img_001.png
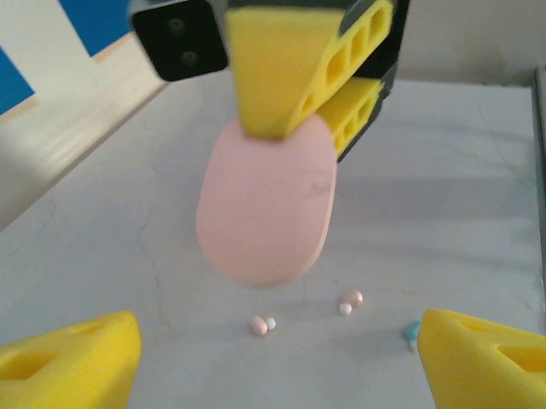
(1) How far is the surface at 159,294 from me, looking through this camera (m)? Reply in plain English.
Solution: From the lens, the surface at 159,294 is about 0.392m away.
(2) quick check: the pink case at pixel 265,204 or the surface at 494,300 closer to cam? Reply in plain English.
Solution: Weighing the pink case at pixel 265,204 against the surface at 494,300 for camera distance, the nearer is the pink case at pixel 265,204.
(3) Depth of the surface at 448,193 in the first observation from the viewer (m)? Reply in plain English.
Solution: The surface at 448,193 in the first observation lies at roughly 0.425m from the camera.
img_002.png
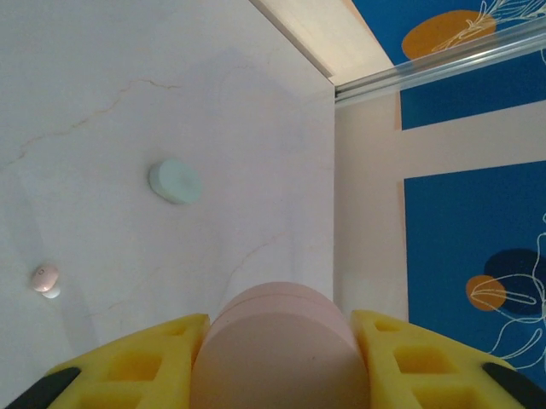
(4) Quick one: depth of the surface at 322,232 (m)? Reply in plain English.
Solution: In camera coordinates, the surface at 322,232 has a depth of 0.669m.
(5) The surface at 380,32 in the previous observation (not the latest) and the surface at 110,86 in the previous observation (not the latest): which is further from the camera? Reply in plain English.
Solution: In terms of distance to the camera, between the surface at 380,32 in the previous observation (not the latest) and the surface at 110,86 in the previous observation (not the latest) the larger belongs to the surface at 110,86 in the previous observation (not the latest).
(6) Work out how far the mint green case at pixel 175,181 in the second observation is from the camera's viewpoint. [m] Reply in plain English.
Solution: The camera sees the mint green case at pixel 175,181 in the second observation at a depth of 0.367m.
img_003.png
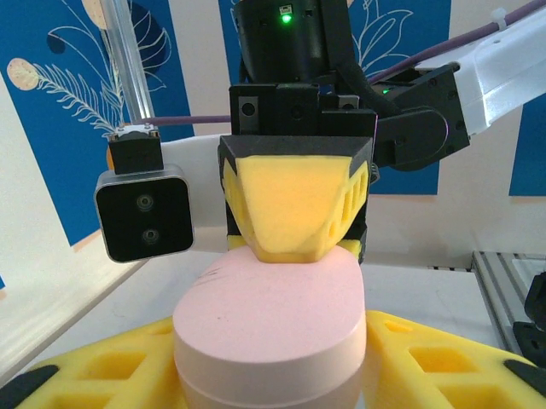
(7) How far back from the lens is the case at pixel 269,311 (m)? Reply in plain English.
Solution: The depth of the case at pixel 269,311 is 0.066m.
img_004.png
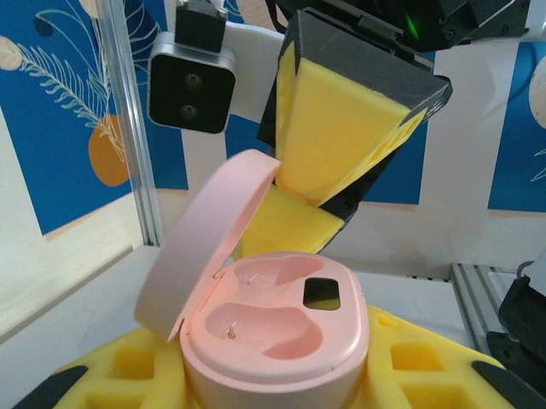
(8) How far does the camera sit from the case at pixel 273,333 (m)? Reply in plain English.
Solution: The image puts the case at pixel 273,333 at a depth of 0.066m.
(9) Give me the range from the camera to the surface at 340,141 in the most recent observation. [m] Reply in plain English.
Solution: From the lens, the surface at 340,141 in the most recent observation is about 0.093m away.
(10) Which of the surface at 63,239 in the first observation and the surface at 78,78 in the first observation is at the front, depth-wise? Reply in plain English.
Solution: Weighing the surface at 63,239 in the first observation against the surface at 78,78 in the first observation for camera distance, the nearer is the surface at 63,239 in the first observation.
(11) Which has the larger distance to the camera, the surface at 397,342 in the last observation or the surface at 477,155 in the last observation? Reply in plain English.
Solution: Depth comparison of the surface at 397,342 in the last observation and the surface at 477,155 in the last observation: the farther is the surface at 477,155 in the last observation.
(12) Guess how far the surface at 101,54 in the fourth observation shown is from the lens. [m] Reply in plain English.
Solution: Along the camera's viewing axis, the surface at 101,54 in the fourth observation shown is 0.718m out.
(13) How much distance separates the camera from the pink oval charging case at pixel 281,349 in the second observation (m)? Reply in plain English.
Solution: The pink oval charging case at pixel 281,349 in the second observation is at a depth of 0.073m.
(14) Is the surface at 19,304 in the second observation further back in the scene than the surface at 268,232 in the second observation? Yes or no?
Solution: no
